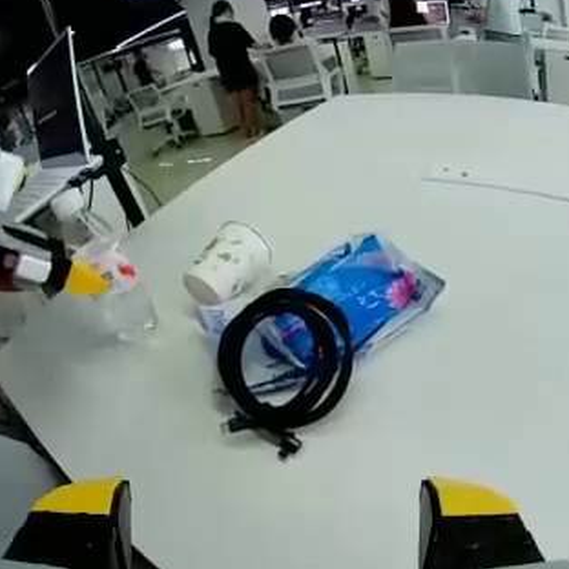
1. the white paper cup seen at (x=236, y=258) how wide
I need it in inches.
about 2 inches
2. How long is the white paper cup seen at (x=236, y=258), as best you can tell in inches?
about 4 inches
